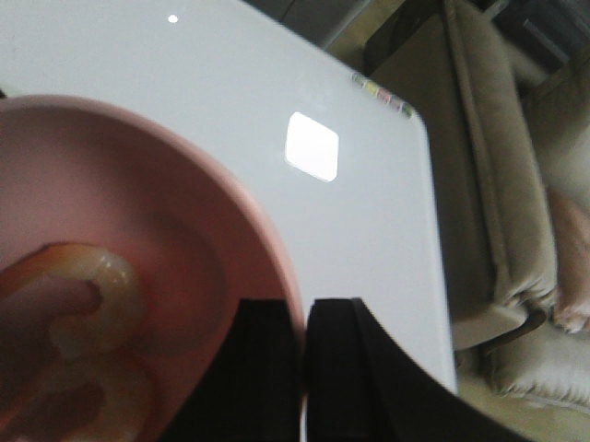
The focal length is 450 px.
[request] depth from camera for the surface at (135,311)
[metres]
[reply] Roughly 0.163 metres
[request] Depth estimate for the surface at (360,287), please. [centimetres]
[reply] Roughly 55.6 centimetres
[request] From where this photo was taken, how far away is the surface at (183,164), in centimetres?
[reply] Roughly 13.5 centimetres
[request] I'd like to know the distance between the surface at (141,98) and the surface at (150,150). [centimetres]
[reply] Roughly 40.1 centimetres
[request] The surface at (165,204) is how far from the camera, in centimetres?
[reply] Roughly 15.0 centimetres
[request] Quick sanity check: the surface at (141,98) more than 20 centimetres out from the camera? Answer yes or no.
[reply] Yes
